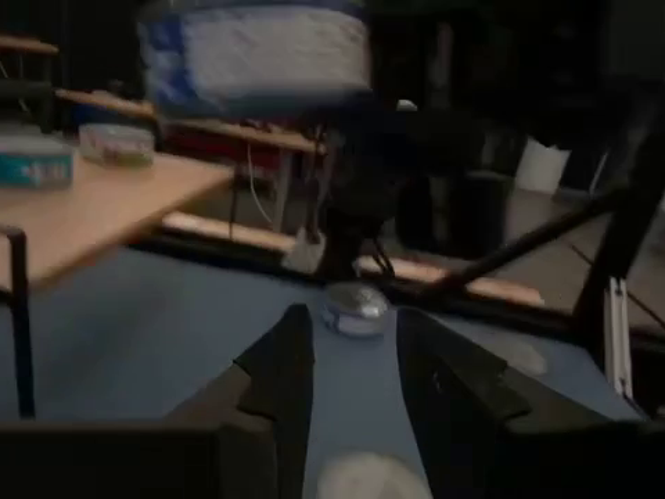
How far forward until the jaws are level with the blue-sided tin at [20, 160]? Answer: About 288 mm.
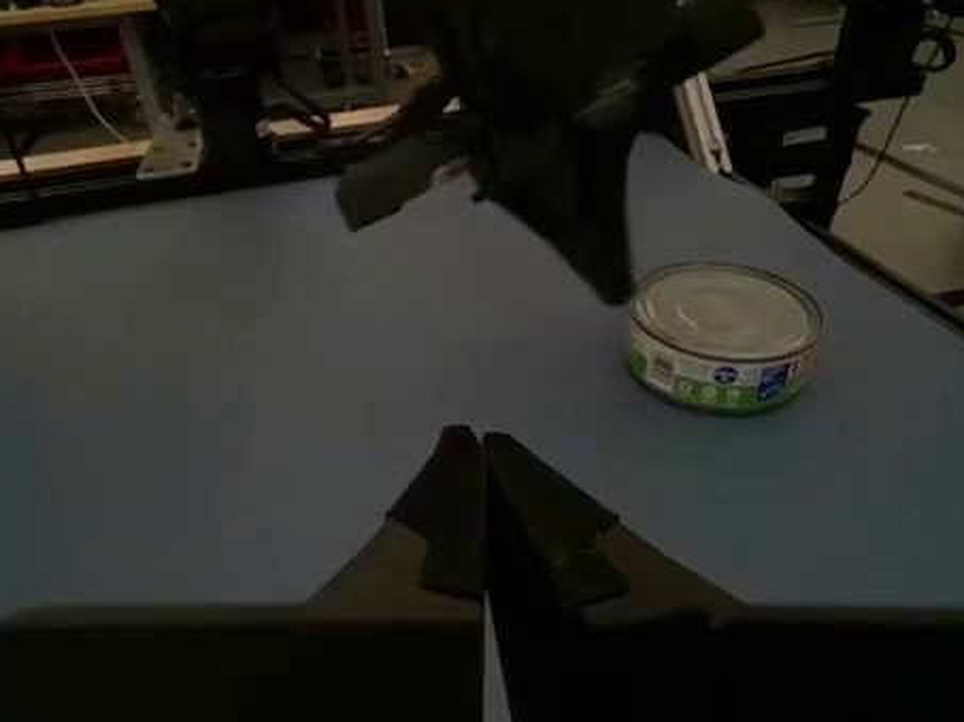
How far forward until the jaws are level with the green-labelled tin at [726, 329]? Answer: About 194 mm.
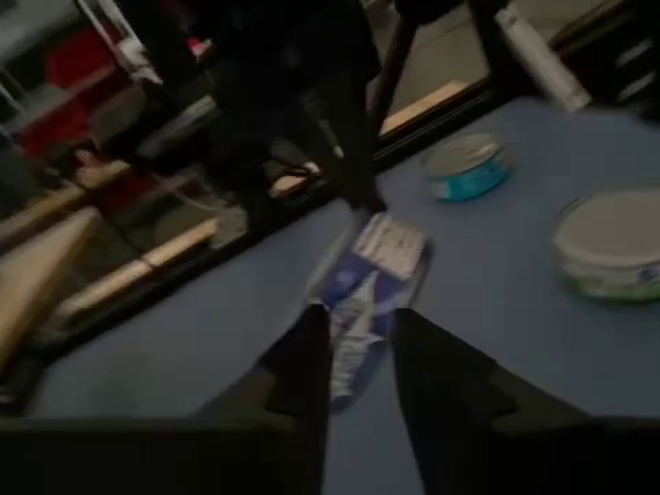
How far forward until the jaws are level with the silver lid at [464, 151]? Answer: About 364 mm.
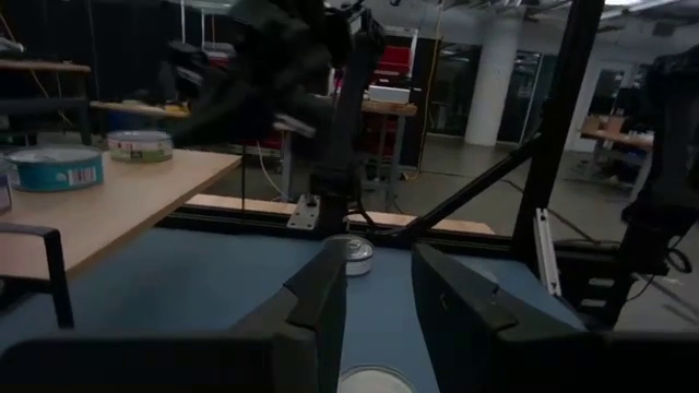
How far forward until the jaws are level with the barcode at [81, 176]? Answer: About 269 mm.
